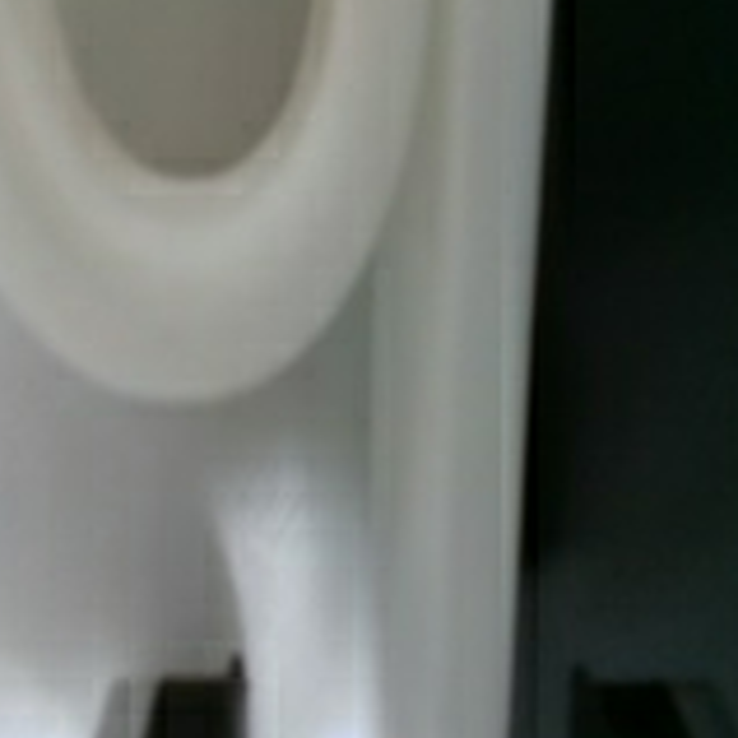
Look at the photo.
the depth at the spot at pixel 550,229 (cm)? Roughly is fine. 9 cm
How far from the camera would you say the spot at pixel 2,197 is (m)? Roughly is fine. 0.07 m
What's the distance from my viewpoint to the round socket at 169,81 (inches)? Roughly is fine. 3 in
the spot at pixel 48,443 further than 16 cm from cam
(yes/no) No
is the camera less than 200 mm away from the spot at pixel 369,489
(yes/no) Yes
